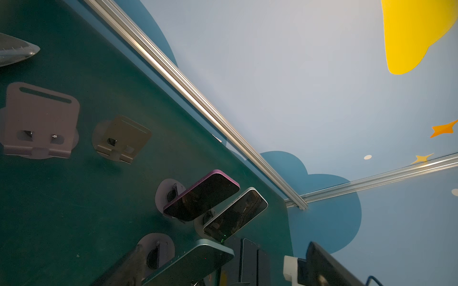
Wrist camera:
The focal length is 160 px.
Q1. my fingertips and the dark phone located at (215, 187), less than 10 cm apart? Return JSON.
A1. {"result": false}

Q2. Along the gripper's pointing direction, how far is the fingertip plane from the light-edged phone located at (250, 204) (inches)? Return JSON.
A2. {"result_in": 7.8}

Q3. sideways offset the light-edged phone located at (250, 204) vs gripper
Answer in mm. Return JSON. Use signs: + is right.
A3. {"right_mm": 55}

